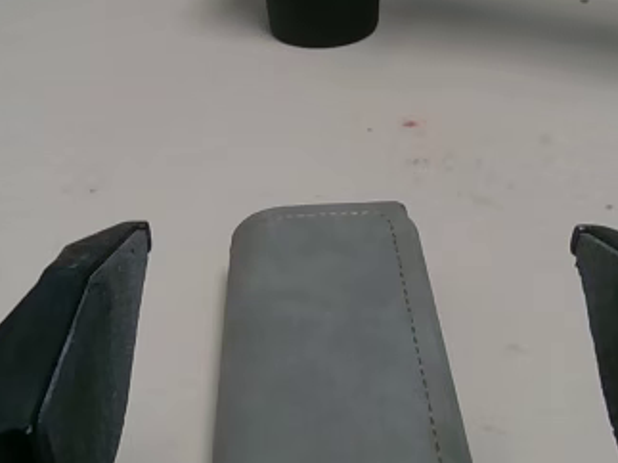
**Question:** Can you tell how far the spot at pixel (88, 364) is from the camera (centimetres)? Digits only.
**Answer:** 9.4

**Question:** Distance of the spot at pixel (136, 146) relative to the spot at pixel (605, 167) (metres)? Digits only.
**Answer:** 0.192

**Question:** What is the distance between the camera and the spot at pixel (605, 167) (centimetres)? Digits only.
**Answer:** 29.0

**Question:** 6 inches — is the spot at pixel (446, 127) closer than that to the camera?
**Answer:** no

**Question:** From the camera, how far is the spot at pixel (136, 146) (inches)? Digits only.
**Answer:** 12.7

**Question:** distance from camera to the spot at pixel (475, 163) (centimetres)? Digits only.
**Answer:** 29.8

